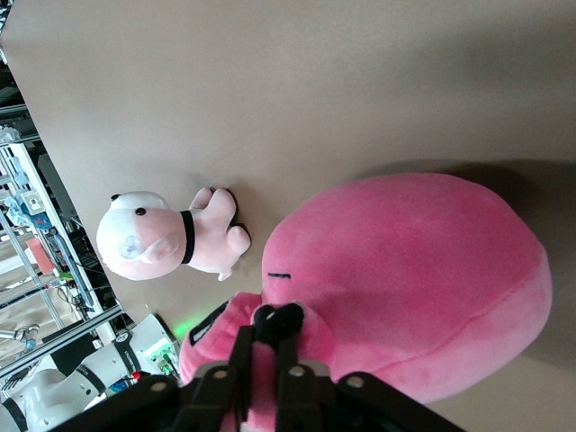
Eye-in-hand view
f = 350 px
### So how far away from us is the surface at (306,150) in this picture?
Approx. 13.6 inches.

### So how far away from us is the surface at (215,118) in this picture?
Approx. 17.3 inches.

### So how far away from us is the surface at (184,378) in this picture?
Approx. 6.2 inches.

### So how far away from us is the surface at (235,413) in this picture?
Approx. 4.4 inches.

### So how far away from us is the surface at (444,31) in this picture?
Approx. 8.5 inches.

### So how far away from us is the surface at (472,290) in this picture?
Approx. 6.2 inches.

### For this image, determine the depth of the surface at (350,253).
Approx. 6.9 inches.

